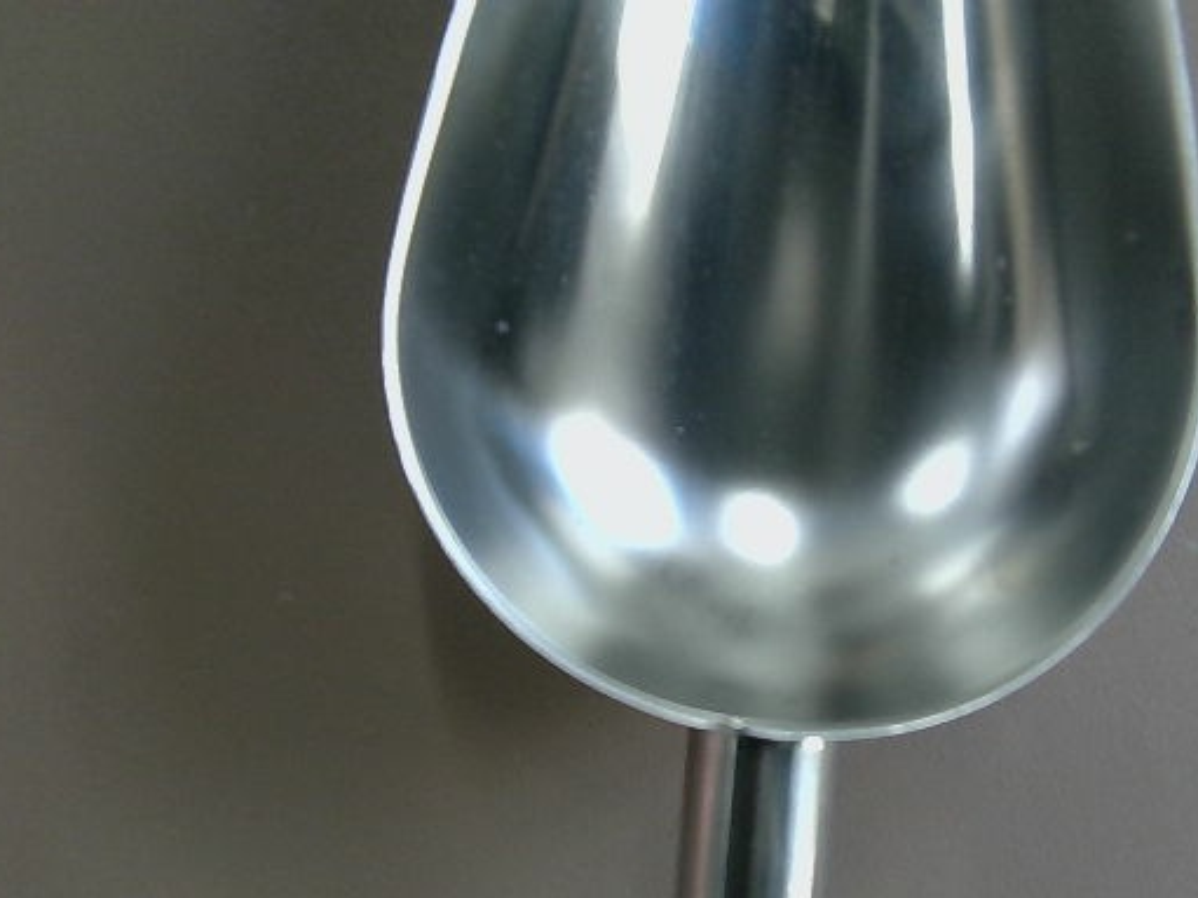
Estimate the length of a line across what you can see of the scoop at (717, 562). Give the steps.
Actual span ≈ 7.9 cm
Edges: (453, 562), (1147, 562)
Span in the image = 1147 - 453 = 694 px
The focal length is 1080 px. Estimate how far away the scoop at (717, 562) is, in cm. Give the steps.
Distance = focal length * actual span / span in the image = 1080 * 7.9 / 694 = 12.3 cm
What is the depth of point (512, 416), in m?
0.127
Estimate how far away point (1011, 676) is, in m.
0.125
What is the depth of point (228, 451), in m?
0.170
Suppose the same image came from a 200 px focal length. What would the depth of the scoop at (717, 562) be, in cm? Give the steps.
Distance = focal length * actual span / span in the image = 200 * 7.9 / 694 = 2.3 cm
